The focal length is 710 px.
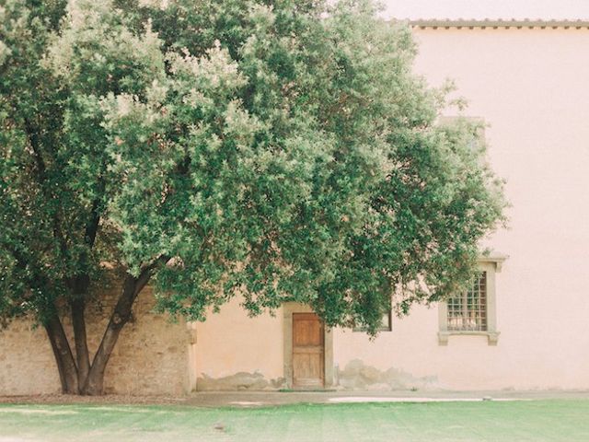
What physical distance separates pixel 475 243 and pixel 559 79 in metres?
8.40

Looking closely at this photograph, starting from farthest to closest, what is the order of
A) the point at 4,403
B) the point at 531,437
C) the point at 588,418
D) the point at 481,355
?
the point at 481,355
the point at 4,403
the point at 588,418
the point at 531,437

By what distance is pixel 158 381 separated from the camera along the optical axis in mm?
18500

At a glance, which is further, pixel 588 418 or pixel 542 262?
pixel 542 262

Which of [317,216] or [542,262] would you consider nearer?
[317,216]

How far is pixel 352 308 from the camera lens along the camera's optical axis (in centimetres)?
1591

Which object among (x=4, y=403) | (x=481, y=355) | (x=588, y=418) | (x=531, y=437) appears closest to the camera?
(x=531, y=437)

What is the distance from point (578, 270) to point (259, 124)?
515 inches

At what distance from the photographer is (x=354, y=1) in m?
15.0

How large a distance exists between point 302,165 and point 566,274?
1204cm

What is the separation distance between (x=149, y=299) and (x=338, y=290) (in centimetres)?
579

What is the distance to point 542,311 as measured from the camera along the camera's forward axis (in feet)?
69.6

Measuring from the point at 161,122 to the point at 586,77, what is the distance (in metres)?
14.8

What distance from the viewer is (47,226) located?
50.1 feet

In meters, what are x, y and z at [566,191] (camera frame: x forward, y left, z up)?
(21.59, -8.28, 0.88)

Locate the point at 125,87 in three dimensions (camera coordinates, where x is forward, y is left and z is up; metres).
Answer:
(13.61, 3.24, 2.57)

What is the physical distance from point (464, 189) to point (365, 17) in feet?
14.2

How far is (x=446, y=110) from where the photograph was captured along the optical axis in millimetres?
21359

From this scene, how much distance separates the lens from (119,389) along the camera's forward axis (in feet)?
60.1

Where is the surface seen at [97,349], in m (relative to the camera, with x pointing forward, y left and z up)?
(18.56, 5.16, -3.36)

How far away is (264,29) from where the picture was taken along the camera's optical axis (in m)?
13.5

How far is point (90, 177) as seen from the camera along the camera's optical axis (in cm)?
1344

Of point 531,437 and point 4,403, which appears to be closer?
point 531,437
